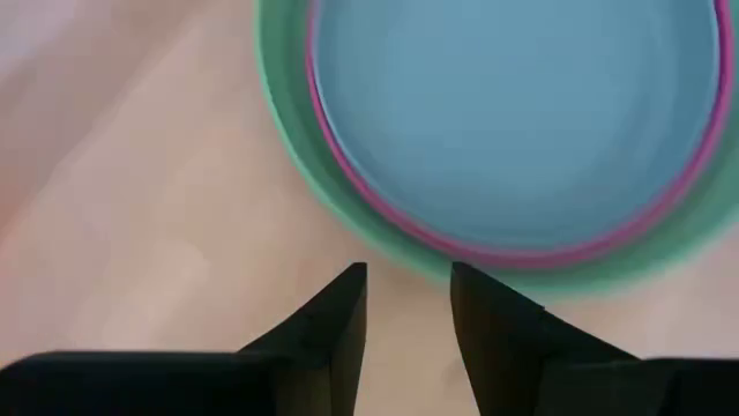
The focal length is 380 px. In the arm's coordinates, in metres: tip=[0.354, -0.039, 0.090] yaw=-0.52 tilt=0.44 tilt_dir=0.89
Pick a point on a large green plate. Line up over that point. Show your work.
Large green plate: pixel (289, 138)
Where the gripper would land: (379, 260)
Offset right in the picture: about -0.044 m
Offset up in the picture: about 0.058 m
Picture right, in the arm's axes = (cos(yaw), sin(yaw)) = (cos(-0.52), sin(-0.52)) = (0.868, -0.497)
Picture up, in the arm's axes = (-sin(yaw), cos(yaw)) = (0.497, 0.868)
Move = offset right * picture right + offset up * picture up = -0.044 * (0.868, -0.497) + 0.058 * (0.497, 0.868) = (-0.009, 0.072) m
New position = tip + move = (0.354, -0.039) + (-0.009, 0.072) = (0.345, 0.033) m
Distance to move = sqrt((-0.009)^2 + 0.072^2) = 0.073 m
Lined up before the move (within 0.02 m)? 0.073 >= 0.02, so no
